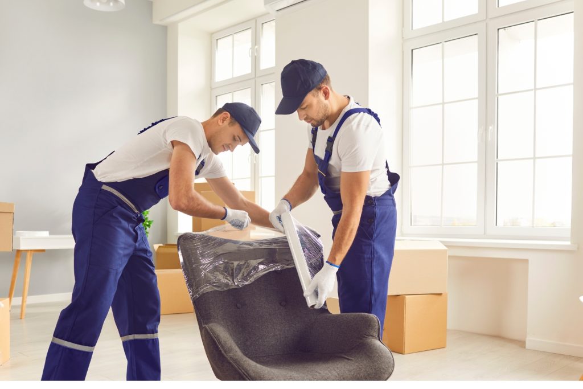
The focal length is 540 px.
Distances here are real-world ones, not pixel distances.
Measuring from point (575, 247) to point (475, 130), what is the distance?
3.48ft

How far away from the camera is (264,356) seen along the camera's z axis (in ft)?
5.64

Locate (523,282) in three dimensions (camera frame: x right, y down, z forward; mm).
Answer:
(1414, 538, 3314)

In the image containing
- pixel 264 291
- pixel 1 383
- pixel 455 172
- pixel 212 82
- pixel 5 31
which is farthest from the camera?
pixel 212 82

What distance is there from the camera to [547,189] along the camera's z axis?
133 inches

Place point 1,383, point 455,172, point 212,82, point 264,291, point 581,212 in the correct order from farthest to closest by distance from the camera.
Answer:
point 212,82, point 455,172, point 581,212, point 264,291, point 1,383

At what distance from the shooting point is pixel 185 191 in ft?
5.97

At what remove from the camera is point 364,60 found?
12.5ft

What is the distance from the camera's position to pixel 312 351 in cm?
174

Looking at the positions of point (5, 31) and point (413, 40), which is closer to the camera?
point (413, 40)

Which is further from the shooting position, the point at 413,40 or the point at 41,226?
the point at 41,226

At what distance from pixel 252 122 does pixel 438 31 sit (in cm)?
238

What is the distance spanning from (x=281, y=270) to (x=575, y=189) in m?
1.98

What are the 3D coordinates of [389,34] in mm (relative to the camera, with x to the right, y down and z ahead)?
(710, -1157, 3934)

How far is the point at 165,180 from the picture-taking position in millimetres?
2020

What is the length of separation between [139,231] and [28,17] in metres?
3.81

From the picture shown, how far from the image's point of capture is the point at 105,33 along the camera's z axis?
5367 mm

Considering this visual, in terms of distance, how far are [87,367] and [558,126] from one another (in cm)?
294

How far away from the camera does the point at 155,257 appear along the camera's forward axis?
18.0 ft

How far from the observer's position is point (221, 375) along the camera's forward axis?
4.68ft

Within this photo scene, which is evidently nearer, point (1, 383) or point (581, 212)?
point (1, 383)

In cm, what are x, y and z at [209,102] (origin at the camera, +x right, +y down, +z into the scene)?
(-89, -100, 595)

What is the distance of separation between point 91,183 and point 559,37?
289cm
